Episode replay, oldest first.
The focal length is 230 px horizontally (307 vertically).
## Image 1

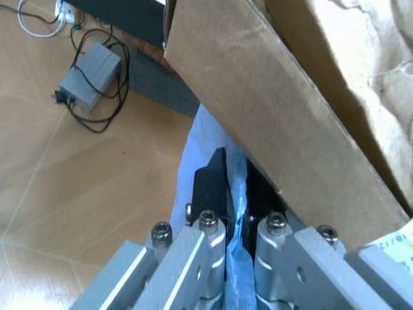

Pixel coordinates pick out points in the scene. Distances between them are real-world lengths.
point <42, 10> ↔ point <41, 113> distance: 43.9 centimetres
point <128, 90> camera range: 106.8 centimetres
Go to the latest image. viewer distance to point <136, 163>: 94.7 centimetres
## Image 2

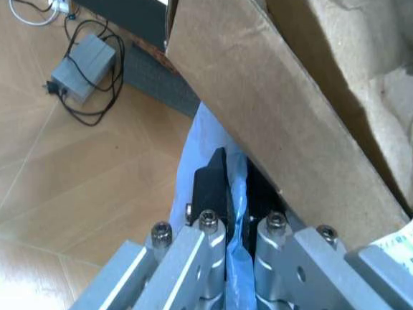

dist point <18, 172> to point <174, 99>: 60.4 centimetres
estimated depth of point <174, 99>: 106.8 centimetres
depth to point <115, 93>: 102.0 centimetres
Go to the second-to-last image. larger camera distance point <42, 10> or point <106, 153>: point <42, 10>
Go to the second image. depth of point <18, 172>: 77.1 centimetres
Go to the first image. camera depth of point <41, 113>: 89.6 centimetres
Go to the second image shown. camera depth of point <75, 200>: 80.8 centimetres
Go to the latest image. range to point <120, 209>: 85.6 centimetres
